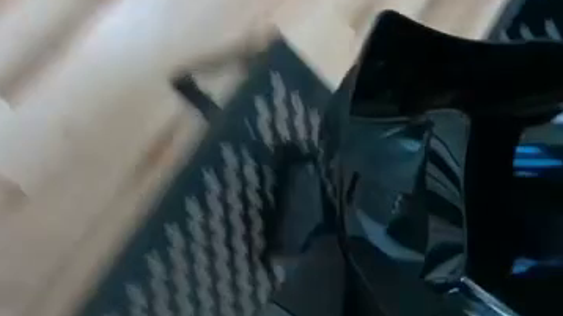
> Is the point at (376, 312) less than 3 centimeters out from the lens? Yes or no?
no
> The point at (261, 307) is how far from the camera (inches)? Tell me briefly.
From the viewpoint of this photo, the point at (261, 307) is 10.9 inches away.
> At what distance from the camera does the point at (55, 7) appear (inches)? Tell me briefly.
The range from the camera to the point at (55, 7) is 14.2 inches.
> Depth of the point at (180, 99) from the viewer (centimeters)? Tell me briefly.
Relative to the camera, the point at (180, 99) sits at a depth of 41.1 centimeters.
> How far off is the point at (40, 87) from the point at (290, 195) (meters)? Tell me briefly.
Between the point at (290, 195) and the point at (40, 87), the distance is 0.199 meters.
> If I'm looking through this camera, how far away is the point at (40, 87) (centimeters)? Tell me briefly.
The point at (40, 87) lies at roughly 35.7 centimeters from the camera.
